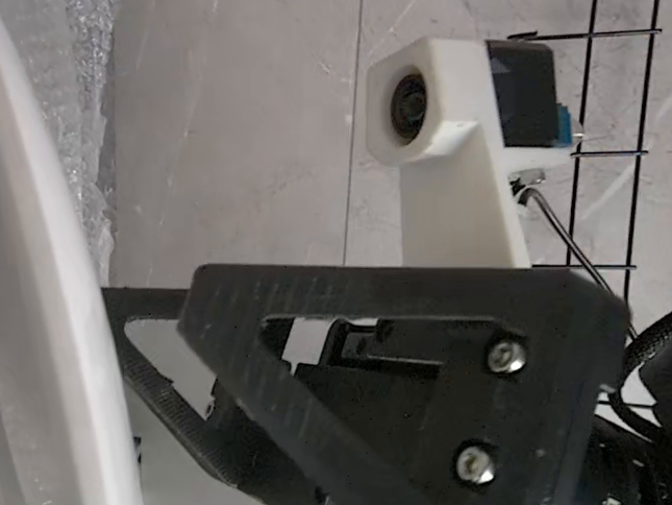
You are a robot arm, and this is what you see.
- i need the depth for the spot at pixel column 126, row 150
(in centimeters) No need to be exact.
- 59 cm.
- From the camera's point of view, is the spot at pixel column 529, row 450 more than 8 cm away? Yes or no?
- Yes.
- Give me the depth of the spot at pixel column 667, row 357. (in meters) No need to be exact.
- 0.23 m.
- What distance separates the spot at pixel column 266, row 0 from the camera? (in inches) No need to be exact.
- 23 in.
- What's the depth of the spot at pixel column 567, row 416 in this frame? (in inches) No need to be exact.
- 6 in.
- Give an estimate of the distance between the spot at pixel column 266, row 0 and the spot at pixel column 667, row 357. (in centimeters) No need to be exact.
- 43 cm.
